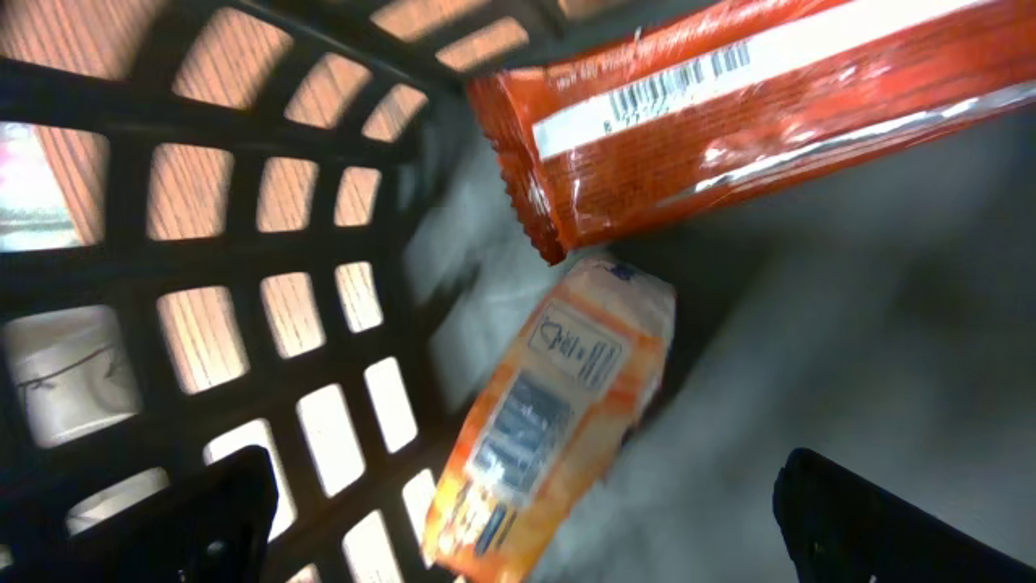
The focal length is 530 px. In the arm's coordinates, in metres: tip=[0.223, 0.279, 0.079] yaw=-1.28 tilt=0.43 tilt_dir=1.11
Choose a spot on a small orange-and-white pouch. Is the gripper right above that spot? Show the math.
Small orange-and-white pouch: pixel (557, 404)
Spot straight below the gripper: (537, 448)
Error right in the picture: about 0.004 m
Error up in the picture: about 0.009 m
Picture right, in the arm's axes = (cos(yaw), sin(yaw)) = (cos(-1.28), sin(-1.28)) = (0.287, -0.958)
Picture up, in the arm's axes = (-sin(yaw), cos(yaw)) = (0.958, 0.287)
Move = error right * picture right + error up * picture up = 0.004 * (0.287, -0.958) + 0.009 * (0.958, 0.287) = (0.010, -0.001) m
Goal = tip + move = (0.223, 0.279) + (0.010, -0.001) = (0.233, 0.278) m
Length of the move = sqrt(0.010^2 + (-0.001)^2) = 0.010 m
Lined up (within 0.02 m)? 0.010 < 0.02, so yes
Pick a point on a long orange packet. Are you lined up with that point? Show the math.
Long orange packet: pixel (745, 89)
Spot straight below the gripper: (537, 448)
Error right in the picture: about 0.037 m
Error up in the picture: about 0.075 m
Picture right, in the arm's axes = (cos(yaw), sin(yaw)) = (cos(-1.28), sin(-1.28)) = (0.287, -0.958)
Picture up, in the arm's axes = (-sin(yaw), cos(yaw)) = (0.958, 0.287)
Move = error right * picture right + error up * picture up = 0.037 * (0.287, -0.958) + 0.075 * (0.958, 0.287) = (0.082, -0.014) m
Goal = tip + move = (0.223, 0.279) + (0.082, -0.014) = (0.305, 0.265) m
Length of the move = sqrt(0.082^2 + (-0.014)^2) = 0.083 m
Lined up (within 0.02 m)? 0.083 >= 0.02, so no
